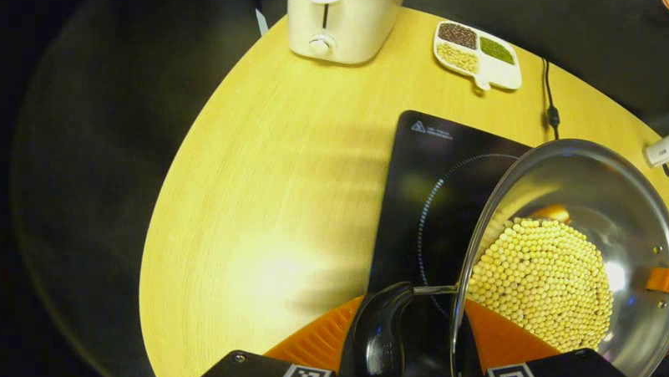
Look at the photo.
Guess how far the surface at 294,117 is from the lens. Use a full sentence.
The depth at the surface at 294,117 is 30.2cm.
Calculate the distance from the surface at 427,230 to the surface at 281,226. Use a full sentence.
The actual distance between the surface at 427,230 and the surface at 281,226 is close to 13.7cm.
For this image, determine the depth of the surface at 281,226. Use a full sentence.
The depth of the surface at 281,226 is 25.4cm.
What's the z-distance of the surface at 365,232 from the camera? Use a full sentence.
Looking through the camera, the surface at 365,232 is about 25.2cm away.
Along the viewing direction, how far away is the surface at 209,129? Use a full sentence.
In this image, the depth of the surface at 209,129 is roughly 29.6cm.
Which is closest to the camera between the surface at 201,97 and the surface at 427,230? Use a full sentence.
From the camera's viewpoint, the closer of the surface at 201,97 and the surface at 427,230 is the surface at 427,230.
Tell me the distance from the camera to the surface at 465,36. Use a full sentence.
The surface at 465,36 has a depth from the camera of 35.1cm.
